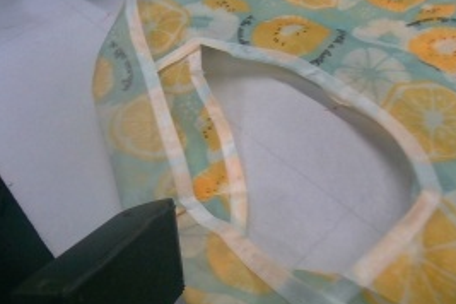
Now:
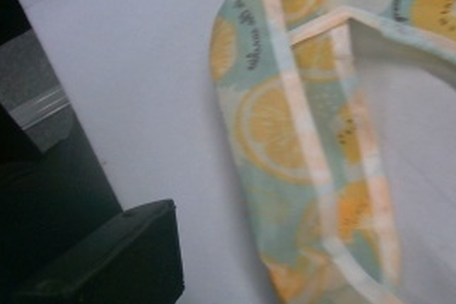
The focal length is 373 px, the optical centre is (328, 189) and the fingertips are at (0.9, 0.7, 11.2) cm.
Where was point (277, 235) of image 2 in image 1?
[139, 196]
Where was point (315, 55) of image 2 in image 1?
[177, 75]
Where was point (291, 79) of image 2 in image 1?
[155, 92]
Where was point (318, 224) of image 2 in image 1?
[174, 186]
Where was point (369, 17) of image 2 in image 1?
[219, 44]
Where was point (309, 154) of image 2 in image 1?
[167, 139]
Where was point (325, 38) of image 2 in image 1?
[184, 62]
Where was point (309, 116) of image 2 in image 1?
[169, 115]
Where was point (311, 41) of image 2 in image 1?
[174, 66]
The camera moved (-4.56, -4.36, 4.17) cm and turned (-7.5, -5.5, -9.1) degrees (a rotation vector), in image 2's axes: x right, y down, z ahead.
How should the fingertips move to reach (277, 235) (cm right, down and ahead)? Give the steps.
Same point in image 1: (139, 196)
Lens distortion: small
Corrected for the turn = (139, 196) rotated by (7.5, 5.5, 9.1) degrees = (185, 122)
Disparity in y = 122 - 235 = -113 px
Pixels from centre = 122 - 189 = -67 px
Depth = (focal length × move down - pixels from centre × move ahead) / disparity = (373 × (-4.36) - (-67) × 4.17) / (-113) = (-1626.28 - (-279.39)) / (-113) = -1346.89 / (-113) = 11.9 cm
Right of the camera = (x - centre x) × depth / focal length = (277 - 328) × 11.9 / 373 = -1.6 cm
Down from the camera = (y - centre y) × depth / focal length = (235 - 189) × 11.9 / 373 = 1.5 cm
From the fingertips = (right, down, depth) - fingertips = (-1.6, 1.5, 11.9) - (0.9, 0.7, 11.2) = (-2.5, 0.8, 0.7) cm
Between the fingers? maybe
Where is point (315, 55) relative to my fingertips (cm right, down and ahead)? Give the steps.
Same point in image 1: (177, 75)
Lens distortion: small
Corrected for the turn = (177, 75) rotated by (7.5, 5.5, 9.1) degrees = (234, 3)
Disparity in x = 234 - 315 = -81 px
Pixels from centre = 234 - 328 = -94 px
Depth = (focal length × move right - pixels from centre × move ahead) / disparity = (373 × (-4.56) - (-94) × 4.17) / (-81) = (-1700.88 - (-391.98)) / (-81) = -1308.9 / (-81) = 16.2 cm
Right of the camera = (x - centre x) × depth / focal length = (315 - 328) × 16.2 / 373 = -0.6 cm
Down from the camera = (y - centre y) × depth / focal length = (55 - 189) × 16.2 / 373 = -5.8 cm
From the fingertips = (right, down, depth) - fingertips = (-0.6, -5.8, 16.2) - (0.9, 0.7, 11.2) = (-1.5, -6.5, 5.0) cm
Between the fingers? no
